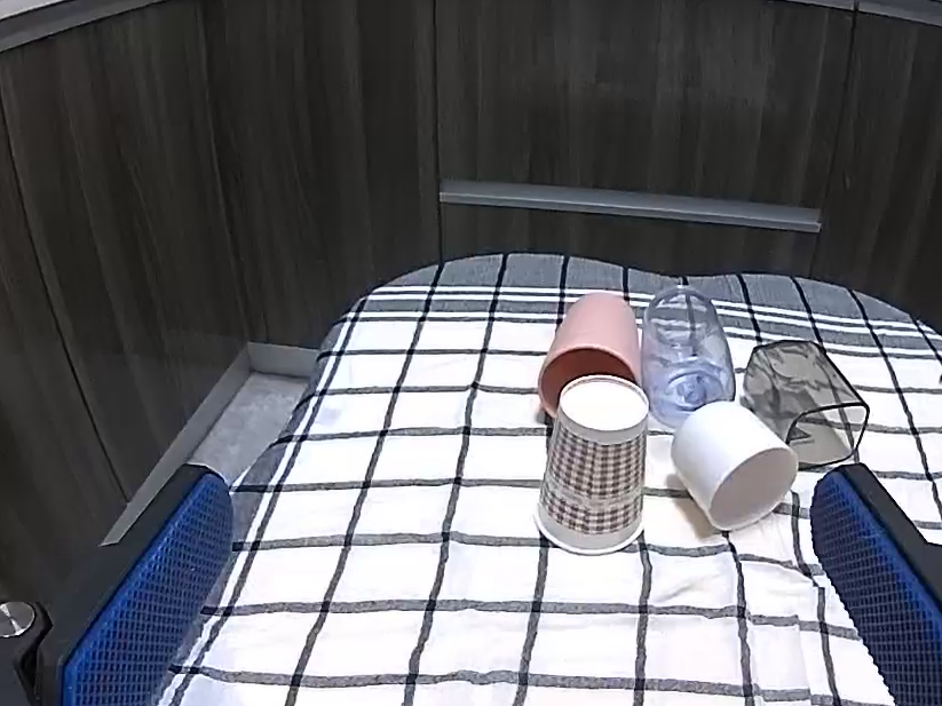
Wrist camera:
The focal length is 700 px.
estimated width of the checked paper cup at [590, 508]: 5.7 cm
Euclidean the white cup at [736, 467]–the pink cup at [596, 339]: 14.3 cm
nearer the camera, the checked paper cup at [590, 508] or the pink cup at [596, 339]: the checked paper cup
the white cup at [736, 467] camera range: 39.4 cm
